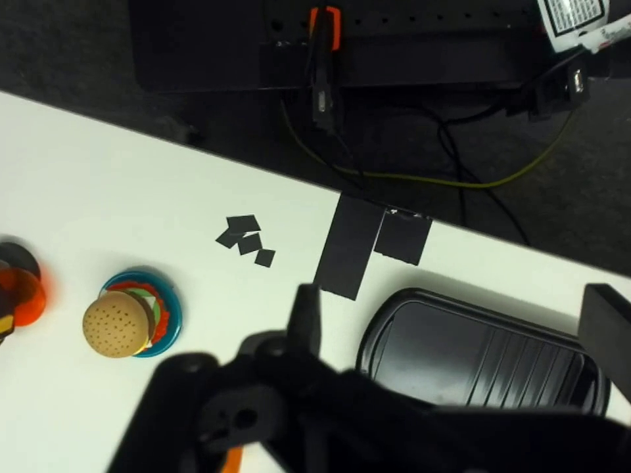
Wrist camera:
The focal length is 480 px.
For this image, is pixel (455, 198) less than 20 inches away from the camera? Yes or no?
No.
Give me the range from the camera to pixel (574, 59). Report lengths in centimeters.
40.0
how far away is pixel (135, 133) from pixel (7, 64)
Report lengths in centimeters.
111.9
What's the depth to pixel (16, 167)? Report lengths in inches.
21.9
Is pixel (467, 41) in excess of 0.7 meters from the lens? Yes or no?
No.
